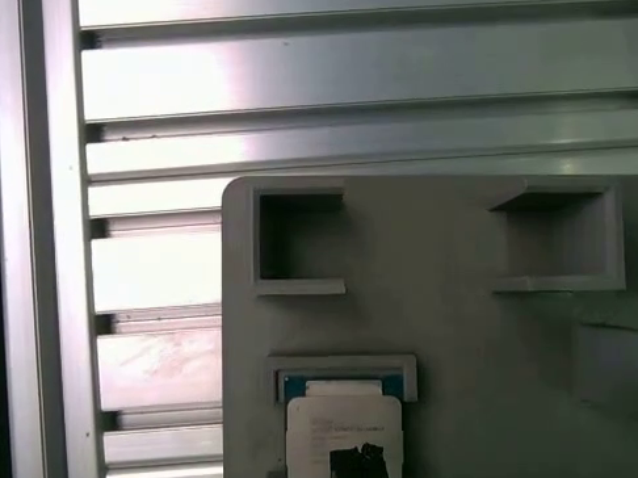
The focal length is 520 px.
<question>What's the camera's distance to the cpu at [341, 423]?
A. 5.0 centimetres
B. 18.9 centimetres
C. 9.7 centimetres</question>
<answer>B.</answer>
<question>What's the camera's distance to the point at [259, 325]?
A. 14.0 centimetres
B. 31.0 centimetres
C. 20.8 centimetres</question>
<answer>C.</answer>
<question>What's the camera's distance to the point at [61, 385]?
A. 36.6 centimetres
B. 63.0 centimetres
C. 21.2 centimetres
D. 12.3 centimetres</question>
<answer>C.</answer>
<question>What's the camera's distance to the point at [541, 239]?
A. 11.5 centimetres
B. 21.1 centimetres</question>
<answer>B.</answer>
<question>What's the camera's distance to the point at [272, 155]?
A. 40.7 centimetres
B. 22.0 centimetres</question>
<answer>B.</answer>
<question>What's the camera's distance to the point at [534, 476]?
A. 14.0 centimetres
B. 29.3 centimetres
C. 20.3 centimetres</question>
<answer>C.</answer>
